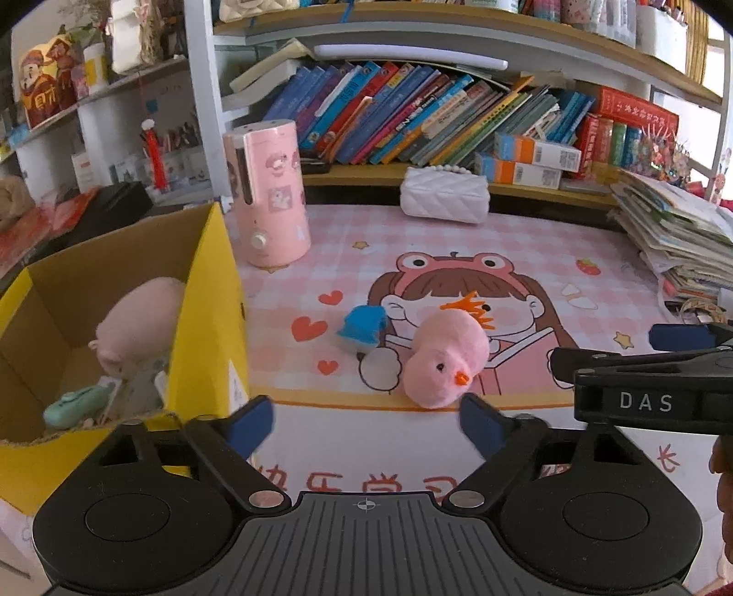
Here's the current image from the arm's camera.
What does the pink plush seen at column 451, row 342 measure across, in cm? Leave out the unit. 7.2
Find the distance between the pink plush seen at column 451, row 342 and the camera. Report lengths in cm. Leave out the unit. 22.4
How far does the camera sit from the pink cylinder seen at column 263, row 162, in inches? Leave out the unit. 12.0
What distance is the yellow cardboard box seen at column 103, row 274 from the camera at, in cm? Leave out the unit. 25.1
